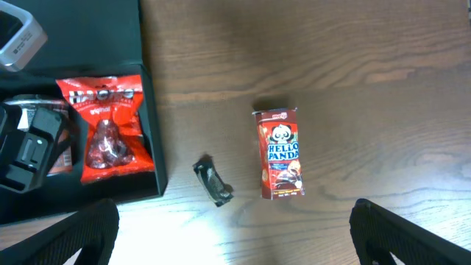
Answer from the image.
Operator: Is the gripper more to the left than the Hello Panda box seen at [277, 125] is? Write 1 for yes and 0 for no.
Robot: 1
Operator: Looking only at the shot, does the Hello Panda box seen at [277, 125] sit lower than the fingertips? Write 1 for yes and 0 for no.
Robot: 0.
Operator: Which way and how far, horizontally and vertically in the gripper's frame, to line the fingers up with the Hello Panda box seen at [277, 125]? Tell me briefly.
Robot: It's 6.7 cm right and 7.7 cm down.
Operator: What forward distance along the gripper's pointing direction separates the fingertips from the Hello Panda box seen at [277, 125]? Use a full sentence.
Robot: In the gripper's forward direction, the gap from the tips to the Hello Panda box seen at [277, 125] measures 27.5 cm.
